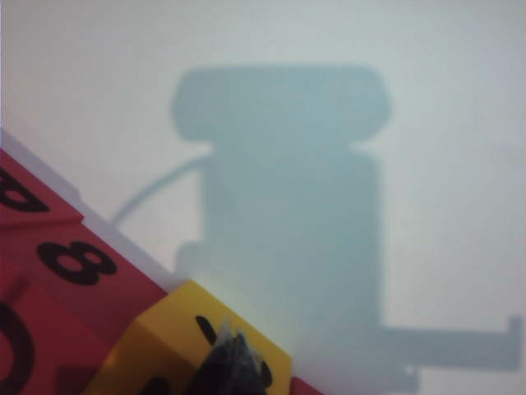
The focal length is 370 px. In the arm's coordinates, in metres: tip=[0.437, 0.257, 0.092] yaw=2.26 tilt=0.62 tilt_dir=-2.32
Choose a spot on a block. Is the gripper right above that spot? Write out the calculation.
Block: at (28, 203)
Spot straight below the gripper: (258, 300)
Gap right in the image ≈ -0.076 m
Gap up in the image ≈ 0.035 m
Image right, in the arm's axes = (cos(yaw), sin(yaw)) = (cos(2.26), sin(2.26)) = (-0.636, 0.772)
Image up, in the arm's axes = (-sin(yaw), cos(yaw)) = (-0.772, -0.636)
Move = gap right × image right + gap up × image up = -0.076 × (-0.636, 0.772) + 0.035 × (-0.772, -0.636) = (0.021, -0.081) m
Goal = tip + move = (0.437, 0.257) + (0.021, -0.081) = (0.458, 0.176) m
Length of the move = √(0.021² + (-0.081)²) = 0.084 m
Lined up (within 0.02 m)? 0.084 ≥ 0.02, so no
